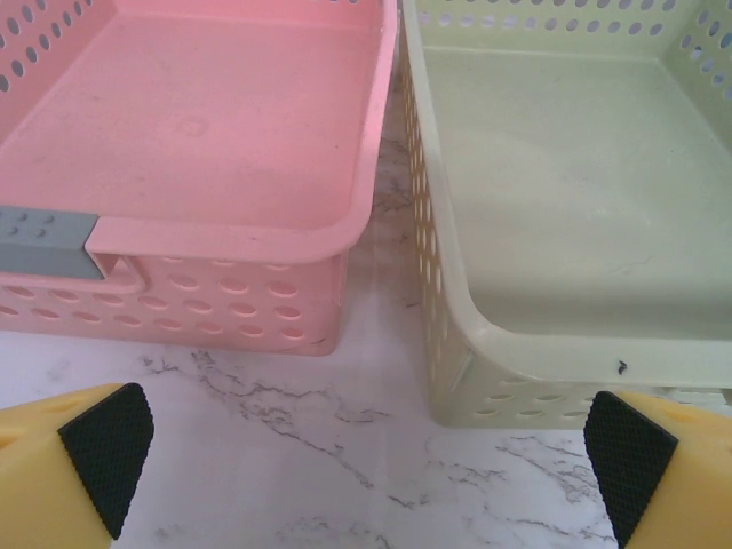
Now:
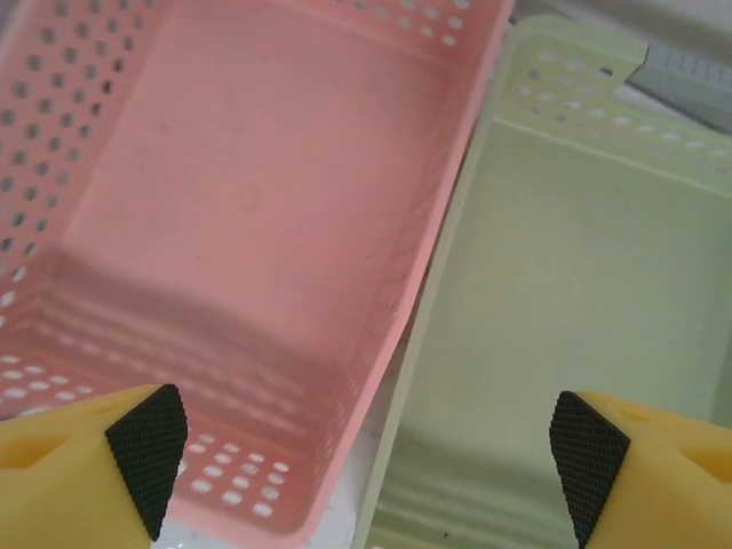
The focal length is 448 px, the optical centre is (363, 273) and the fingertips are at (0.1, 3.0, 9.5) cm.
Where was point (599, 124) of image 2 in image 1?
[513, 29]
